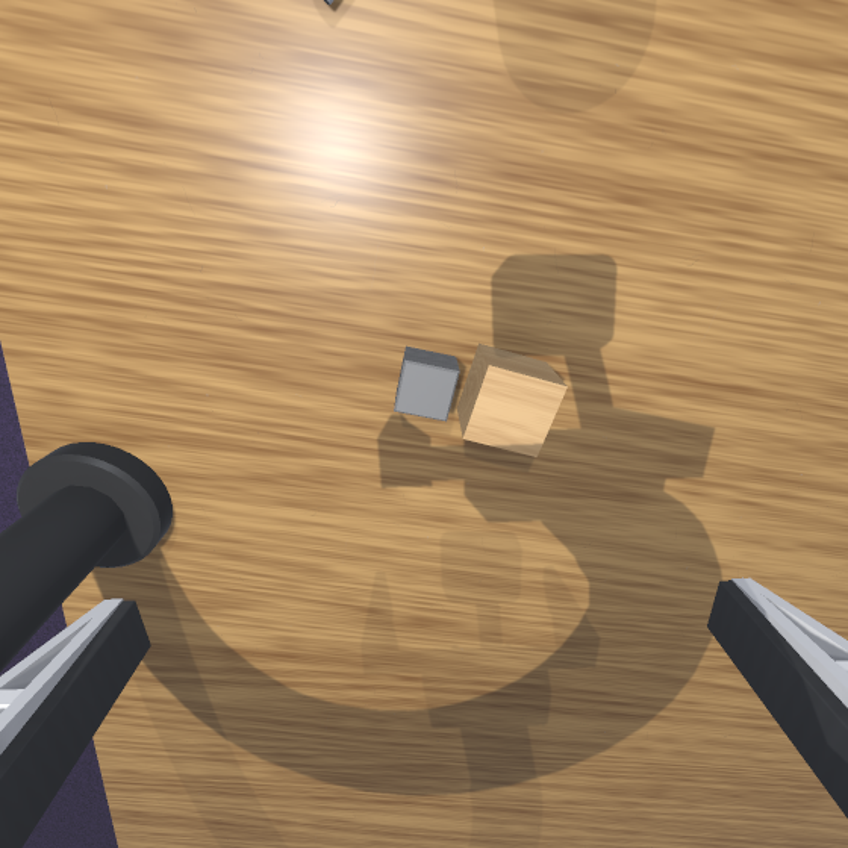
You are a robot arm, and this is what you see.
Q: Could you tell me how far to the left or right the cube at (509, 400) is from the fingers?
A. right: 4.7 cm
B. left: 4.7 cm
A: A. right: 4.7 cm
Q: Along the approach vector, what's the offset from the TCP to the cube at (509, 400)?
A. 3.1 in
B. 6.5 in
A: B. 6.5 in
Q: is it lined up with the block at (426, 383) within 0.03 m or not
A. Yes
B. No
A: A. Yes
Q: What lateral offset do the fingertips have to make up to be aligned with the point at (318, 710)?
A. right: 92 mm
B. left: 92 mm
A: B. left: 92 mm
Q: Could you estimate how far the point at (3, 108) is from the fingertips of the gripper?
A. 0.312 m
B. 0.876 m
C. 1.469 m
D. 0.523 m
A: A. 0.312 m
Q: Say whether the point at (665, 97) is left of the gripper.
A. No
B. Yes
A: A. No
